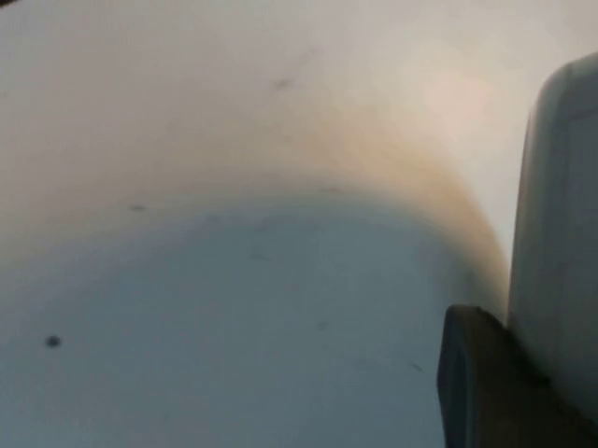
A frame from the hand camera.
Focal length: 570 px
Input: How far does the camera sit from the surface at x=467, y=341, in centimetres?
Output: 9.7 centimetres.
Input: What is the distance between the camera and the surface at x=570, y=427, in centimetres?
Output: 7.1 centimetres.
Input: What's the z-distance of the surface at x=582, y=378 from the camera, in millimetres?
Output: 91 millimetres.
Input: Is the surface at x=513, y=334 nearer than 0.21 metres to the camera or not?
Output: Yep.
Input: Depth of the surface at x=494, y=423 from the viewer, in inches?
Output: 2.8 inches.
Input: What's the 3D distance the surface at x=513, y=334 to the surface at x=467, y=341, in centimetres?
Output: 1.0 centimetres.
